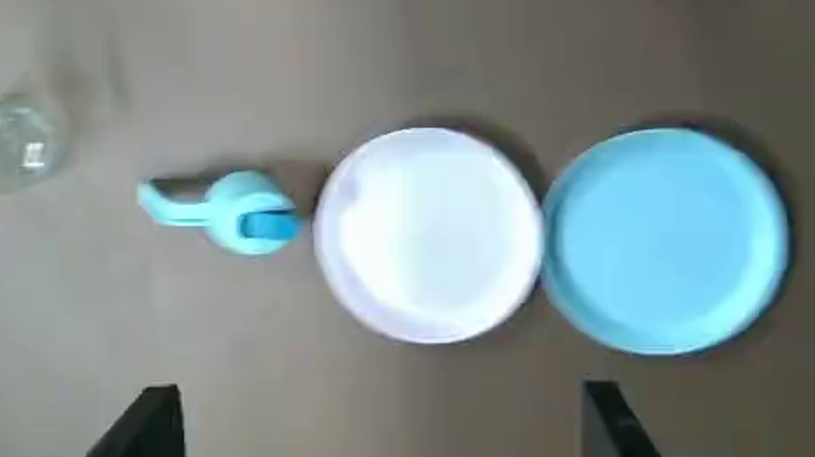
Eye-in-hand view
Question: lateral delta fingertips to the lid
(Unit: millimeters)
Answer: Left 152 millimeters

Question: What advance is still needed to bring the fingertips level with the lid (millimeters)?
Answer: 378 millimeters

